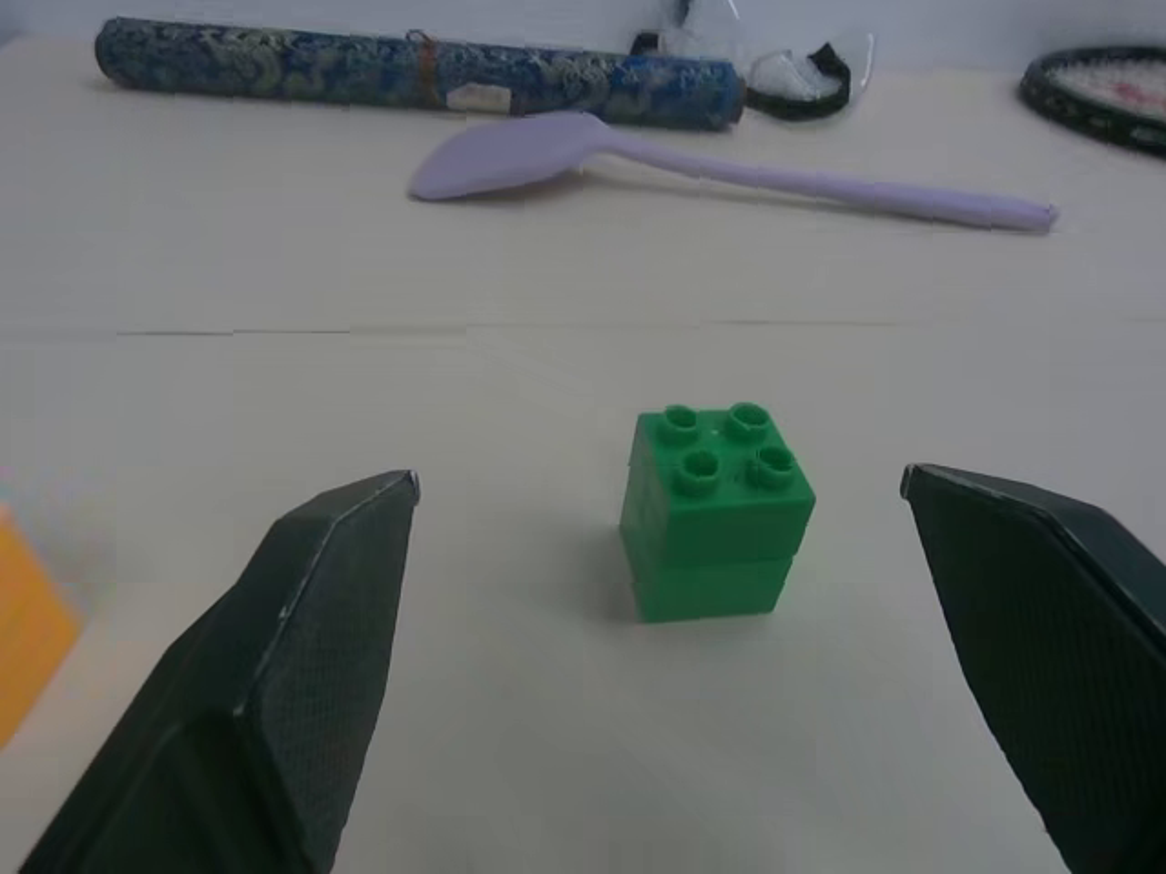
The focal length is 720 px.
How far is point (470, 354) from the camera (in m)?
0.22
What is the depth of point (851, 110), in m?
0.47
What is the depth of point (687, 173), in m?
0.35
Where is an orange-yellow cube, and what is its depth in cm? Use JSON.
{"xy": [28, 623], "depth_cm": 13.0}
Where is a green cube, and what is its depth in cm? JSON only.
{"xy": [716, 514], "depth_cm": 13.8}
